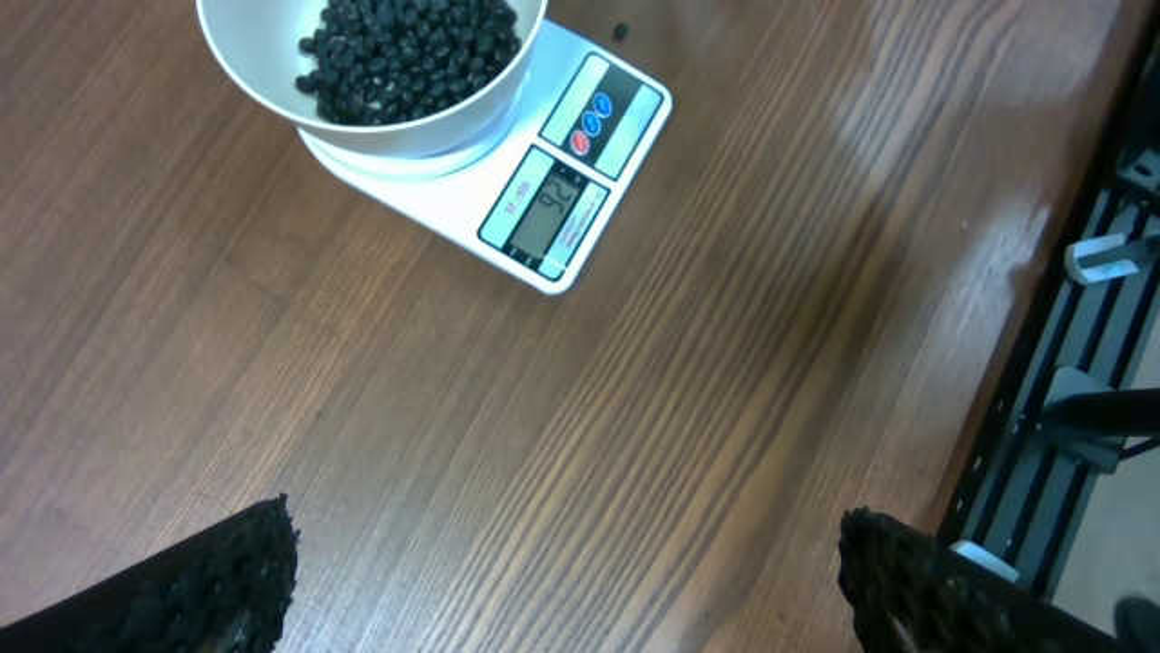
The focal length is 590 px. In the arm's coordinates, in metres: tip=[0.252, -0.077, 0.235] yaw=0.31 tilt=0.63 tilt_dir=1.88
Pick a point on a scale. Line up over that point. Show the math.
Scale: pixel (571, 182)
Where the gripper would land: (576, 460)
Offset right in the picture ~ -0.004 m
Offset up in the picture ~ 0.163 m
Picture right, in the arm's axes = (cos(yaw), sin(yaw)) = (cos(0.31), sin(0.31)) = (0.952, 0.305)
Picture up, in the arm's axes = (-sin(yaw), cos(yaw)) = (-0.305, 0.952)
Move = offset right * picture right + offset up * picture up = -0.004 * (0.952, 0.305) + 0.163 * (-0.305, 0.952) = (-0.054, 0.154) m
Target = tip + move = (0.252, -0.077) + (-0.054, 0.154) = (0.198, 0.077) m
Length of the move = sqrt((-0.054)**2 + 0.154**2) = 0.163 m
Lined up before moving (within 0.02 m)? 0.163 >= 0.02, so no
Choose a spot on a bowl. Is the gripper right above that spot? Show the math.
Bowl: pixel (372, 111)
Where the gripper would land: (576, 460)
Offset right in the picture ~ -0.116 m
Offset up in the picture ~ 0.192 m
Picture right, in the arm's axes = (cos(yaw), sin(yaw)) = (cos(0.31), sin(0.31)) = (0.952, 0.305)
Picture up, in the arm's axes = (-sin(yaw), cos(yaw)) = (-0.305, 0.952)
Move = offset right * picture right + offset up * picture up = -0.116 * (0.952, 0.305) + 0.192 * (-0.305, 0.952) = (-0.169, 0.147) m
Target = tip + move = (0.252, -0.077) + (-0.169, 0.147) = (0.083, 0.070) m
Length of the move = sqrt((-0.169)**2 + 0.147**2) = 0.224 m
Lined up (within 0.02 m)? 0.224 >= 0.02, so no
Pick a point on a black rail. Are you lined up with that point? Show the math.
Black rail: pixel (1088, 327)
Where the gripper would land: (576, 460)
Offset right in the picture ~ 0.305 m
Offset up in the picture ~ 0.081 m
Picture right, in the arm's axes = (cos(yaw), sin(yaw)) = (cos(0.31), sin(0.31)) = (0.952, 0.305)
Picture up, in the arm's axes = (-sin(yaw), cos(yaw)) = (-0.305, 0.952)
Move = offset right * picture right + offset up * picture up = 0.305 * (0.952, 0.305) + 0.081 * (-0.305, 0.952) = (0.266, 0.170) m
Target = tip + move = (0.252, -0.077) + (0.266, 0.170) = (0.518, 0.093) m
Length of the move = sqrt(0.266**2 + 0.170**2) = 0.316 m
Lined up (within 0.02 m)? 0.316 >= 0.02, so no
